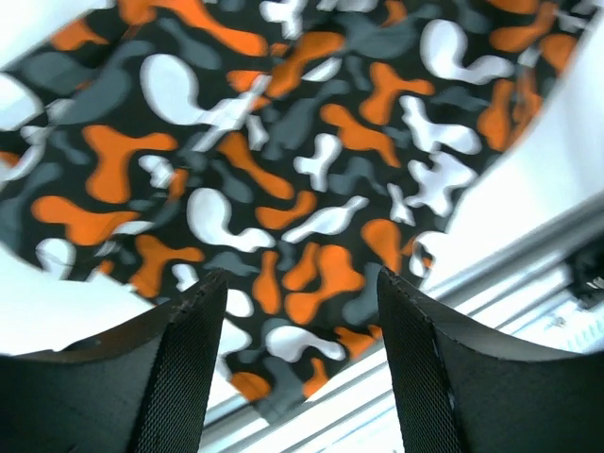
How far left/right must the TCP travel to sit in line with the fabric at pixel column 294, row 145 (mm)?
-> 4 millimetres left
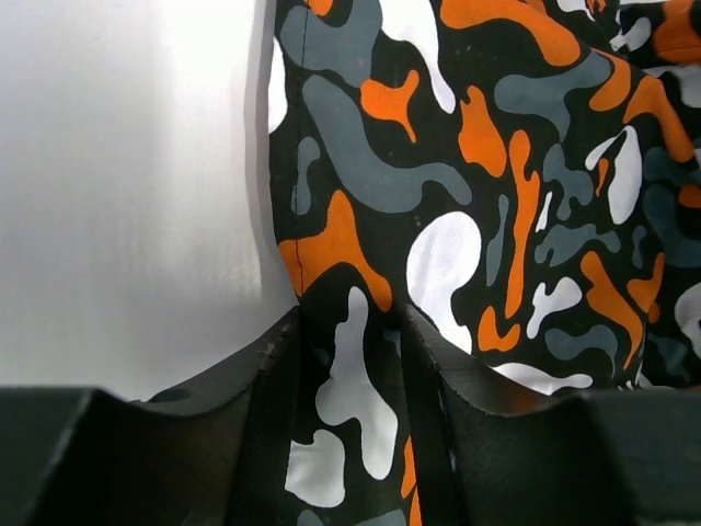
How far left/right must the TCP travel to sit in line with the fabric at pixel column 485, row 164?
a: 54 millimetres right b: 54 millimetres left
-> a
